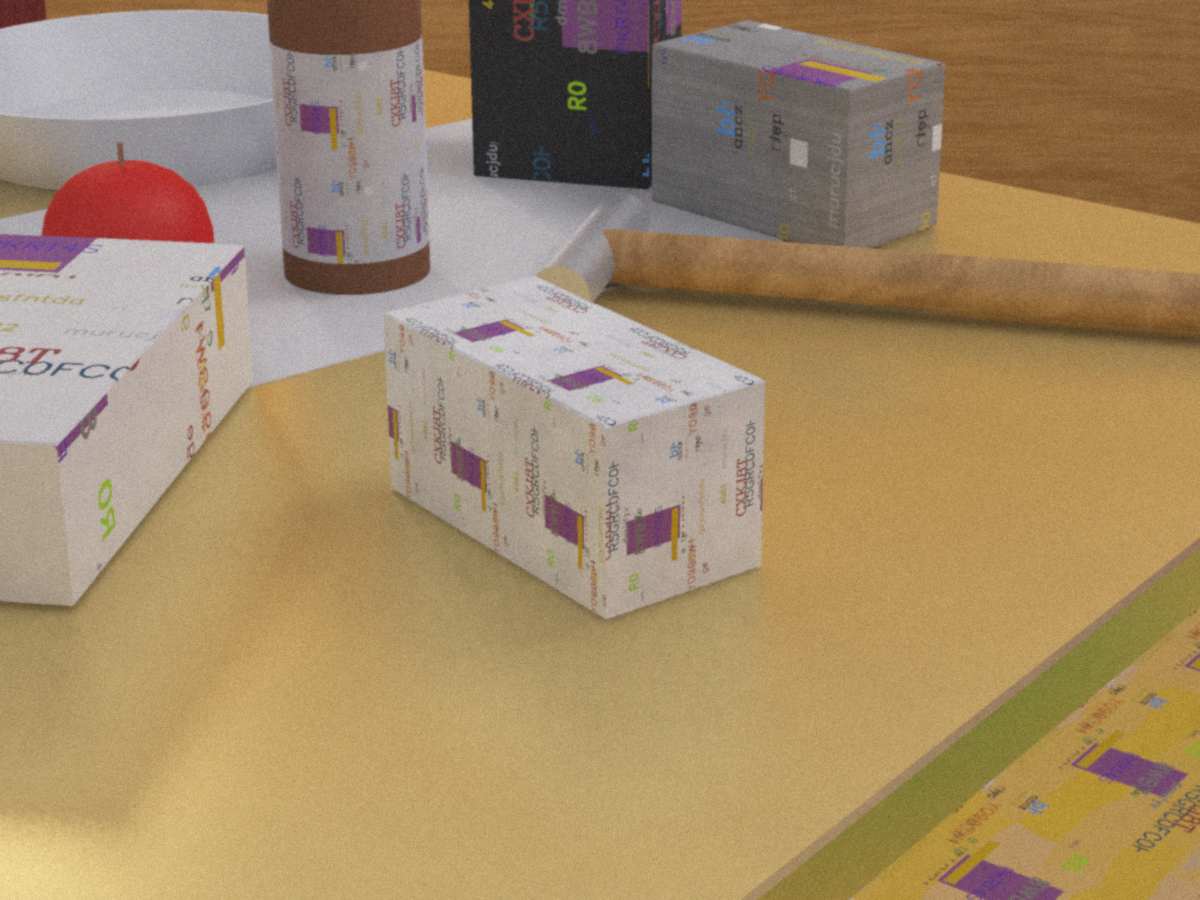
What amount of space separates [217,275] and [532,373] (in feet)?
0.60

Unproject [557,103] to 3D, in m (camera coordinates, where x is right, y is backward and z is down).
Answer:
(-0.022, -1.221, -0.177)

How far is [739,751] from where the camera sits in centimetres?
71.1

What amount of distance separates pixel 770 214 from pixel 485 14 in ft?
0.61

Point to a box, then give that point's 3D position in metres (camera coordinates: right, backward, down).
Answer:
(576,442), at (-0.008, -0.776, -0.002)

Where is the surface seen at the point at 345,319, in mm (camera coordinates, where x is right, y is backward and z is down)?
(-112, -1052, -57)

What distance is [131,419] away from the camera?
84.3 centimetres

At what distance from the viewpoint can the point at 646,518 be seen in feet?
2.57

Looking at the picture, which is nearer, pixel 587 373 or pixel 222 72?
pixel 587 373

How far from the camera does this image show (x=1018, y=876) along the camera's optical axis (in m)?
2.15

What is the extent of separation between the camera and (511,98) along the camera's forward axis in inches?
48.30

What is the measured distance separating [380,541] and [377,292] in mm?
260

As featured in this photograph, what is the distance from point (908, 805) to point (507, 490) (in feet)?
0.63

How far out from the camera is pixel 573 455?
77.9cm

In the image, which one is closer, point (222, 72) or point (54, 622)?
point (54, 622)

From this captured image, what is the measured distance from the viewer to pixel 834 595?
31.66 inches

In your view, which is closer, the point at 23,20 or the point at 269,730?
the point at 269,730

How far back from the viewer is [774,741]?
716 mm
